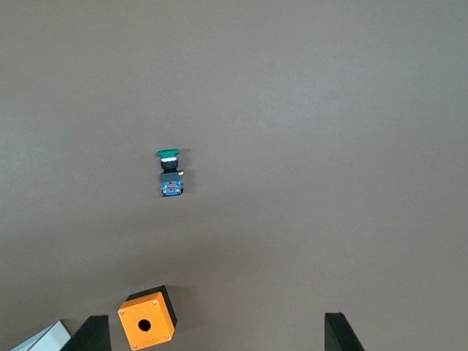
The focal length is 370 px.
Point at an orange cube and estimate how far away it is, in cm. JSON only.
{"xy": [147, 317], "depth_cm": 61.4}
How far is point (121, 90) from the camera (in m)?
0.627
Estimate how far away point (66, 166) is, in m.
0.646
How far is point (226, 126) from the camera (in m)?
0.633
